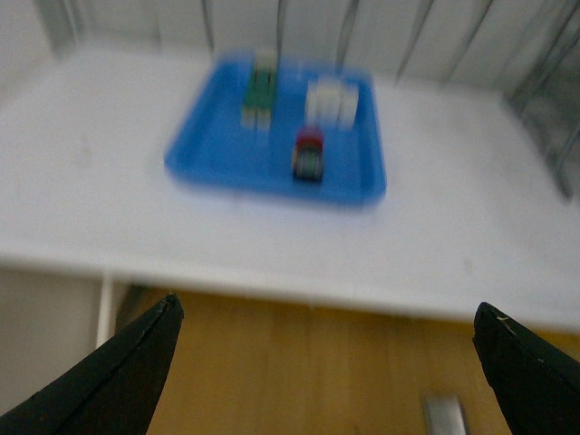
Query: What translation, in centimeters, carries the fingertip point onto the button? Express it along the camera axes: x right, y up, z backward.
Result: (1.4, 9.9, -33.6)
